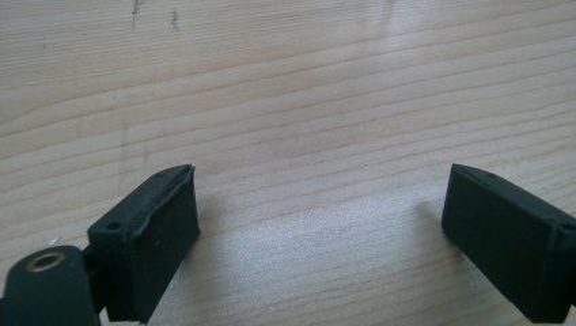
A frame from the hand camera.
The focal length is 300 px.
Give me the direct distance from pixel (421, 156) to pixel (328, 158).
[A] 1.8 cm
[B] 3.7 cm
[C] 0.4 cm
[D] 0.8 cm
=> B
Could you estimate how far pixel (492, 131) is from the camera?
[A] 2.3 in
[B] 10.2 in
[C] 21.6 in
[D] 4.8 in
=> D
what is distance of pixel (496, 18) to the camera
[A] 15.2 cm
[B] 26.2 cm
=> A
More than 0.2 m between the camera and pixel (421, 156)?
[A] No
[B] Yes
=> A
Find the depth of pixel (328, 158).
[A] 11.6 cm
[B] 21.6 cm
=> A
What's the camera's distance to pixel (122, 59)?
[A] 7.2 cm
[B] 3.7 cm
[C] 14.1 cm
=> C
